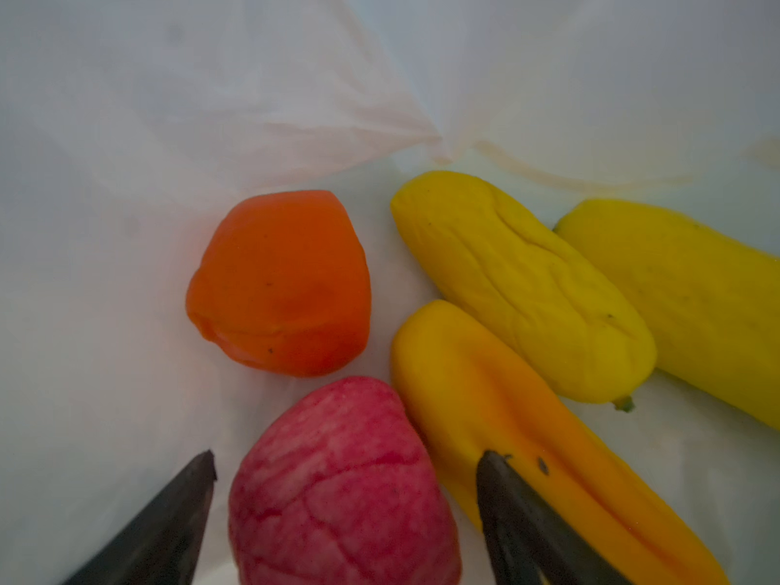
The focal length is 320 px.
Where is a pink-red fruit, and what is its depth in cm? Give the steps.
Location: (341, 486)
Edge pixels: (233, 480), (437, 480)
Size in pixels = 437 - 233 = 204 px
Real size ≈ 5.8 cm
Distance = focal length × real size / size in pixels = 320 × 5.8 / 204 = 9.1 cm
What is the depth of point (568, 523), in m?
0.068
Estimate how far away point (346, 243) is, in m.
0.128
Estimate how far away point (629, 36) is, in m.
0.242
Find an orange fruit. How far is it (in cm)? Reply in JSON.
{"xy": [280, 283], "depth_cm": 11.7}
